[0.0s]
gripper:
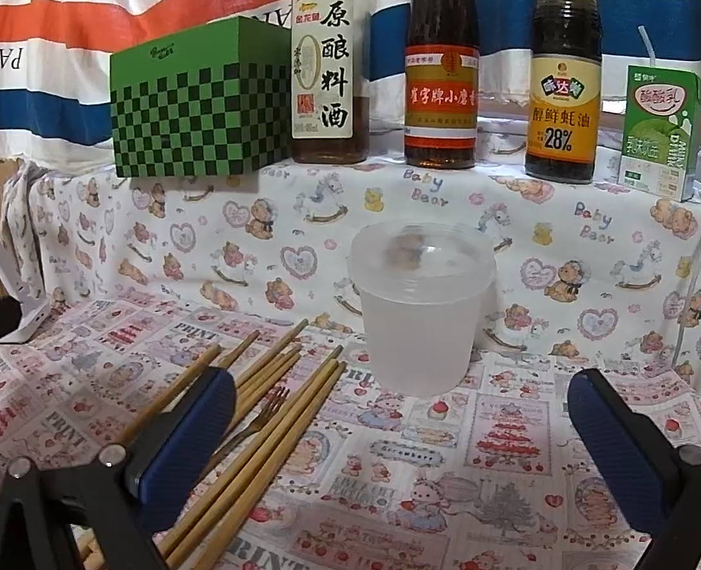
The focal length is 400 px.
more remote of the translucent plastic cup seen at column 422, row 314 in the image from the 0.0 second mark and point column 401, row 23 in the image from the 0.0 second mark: point column 401, row 23 in the image from the 0.0 second mark
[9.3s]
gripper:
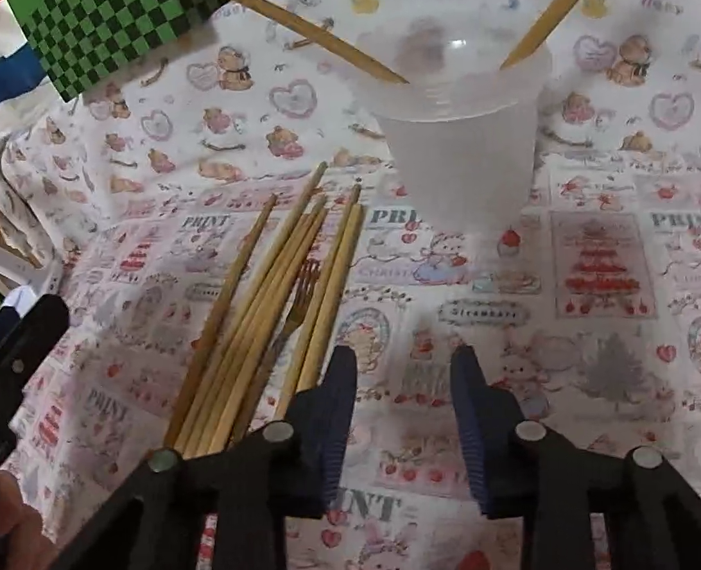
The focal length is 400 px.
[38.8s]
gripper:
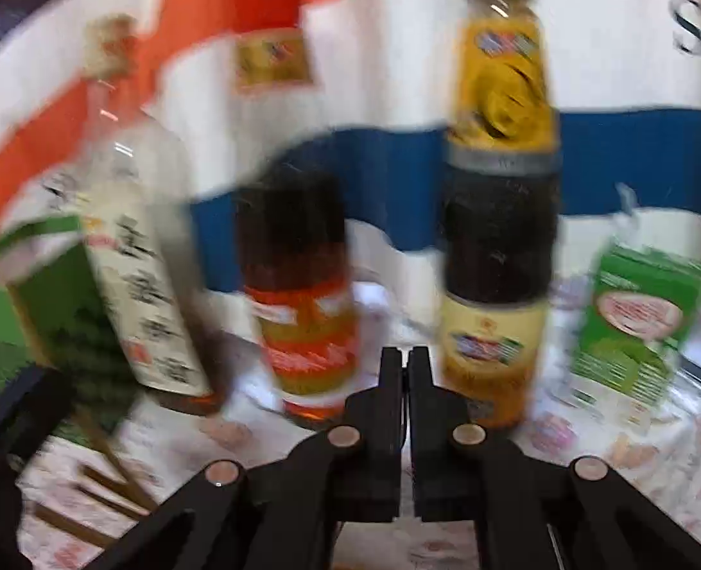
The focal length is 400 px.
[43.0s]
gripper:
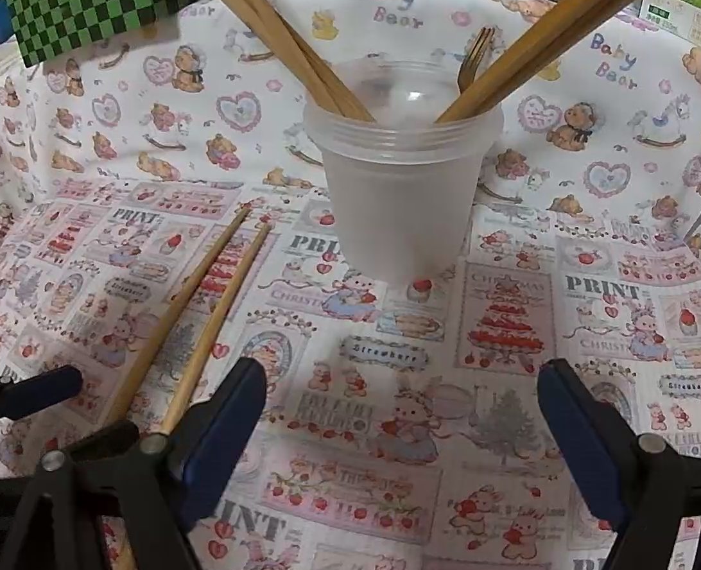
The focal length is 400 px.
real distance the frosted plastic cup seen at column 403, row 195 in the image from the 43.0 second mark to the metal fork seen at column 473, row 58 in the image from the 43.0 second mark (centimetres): 10
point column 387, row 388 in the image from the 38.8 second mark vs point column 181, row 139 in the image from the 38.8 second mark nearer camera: point column 387, row 388 in the image from the 38.8 second mark
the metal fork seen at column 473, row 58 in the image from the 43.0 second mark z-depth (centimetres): 18
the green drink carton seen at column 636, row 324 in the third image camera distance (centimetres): 17
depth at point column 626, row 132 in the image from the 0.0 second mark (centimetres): 25
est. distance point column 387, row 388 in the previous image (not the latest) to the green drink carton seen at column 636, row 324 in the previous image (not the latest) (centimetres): 16
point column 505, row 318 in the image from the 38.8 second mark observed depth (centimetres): 16
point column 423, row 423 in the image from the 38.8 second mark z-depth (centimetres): 9
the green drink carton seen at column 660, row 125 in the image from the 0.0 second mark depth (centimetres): 22
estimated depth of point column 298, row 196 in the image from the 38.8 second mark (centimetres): 18
